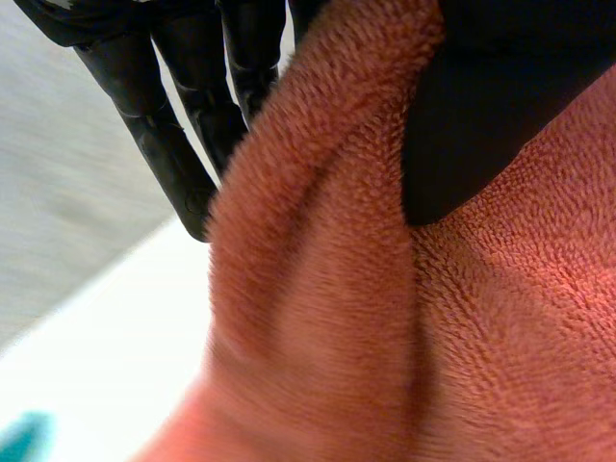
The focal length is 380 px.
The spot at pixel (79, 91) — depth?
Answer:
The estimated depth of the spot at pixel (79, 91) from the camera is 0.535 m.
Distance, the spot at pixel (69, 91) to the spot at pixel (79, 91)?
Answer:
The actual distance between the spot at pixel (69, 91) and the spot at pixel (79, 91) is close to 0.012 m.
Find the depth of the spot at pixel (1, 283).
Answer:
From the viewpoint of this photo, the spot at pixel (1, 283) is 0.476 m away.
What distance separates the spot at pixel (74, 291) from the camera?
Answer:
In camera coordinates, the spot at pixel (74, 291) has a depth of 0.532 m.
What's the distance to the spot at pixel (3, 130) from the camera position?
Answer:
Seen from the camera, the spot at pixel (3, 130) lies at a depth of 0.477 m.
